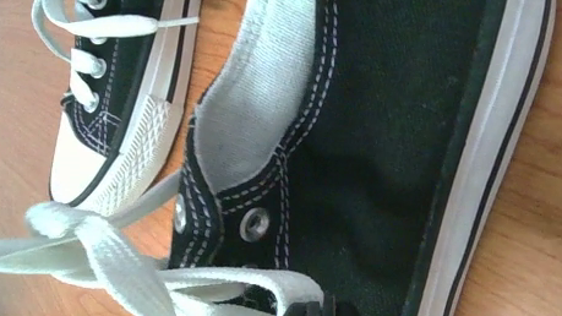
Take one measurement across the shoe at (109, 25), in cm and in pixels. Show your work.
Actual size: about 8.4 cm
Endpoints: (33, 9), (194, 43)
Size in the image = sqrt((194 - 33)^2 + (43 - 9)^2) = 165 px
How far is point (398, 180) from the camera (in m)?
0.11
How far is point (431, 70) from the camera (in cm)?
10.8
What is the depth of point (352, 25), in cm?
11.6
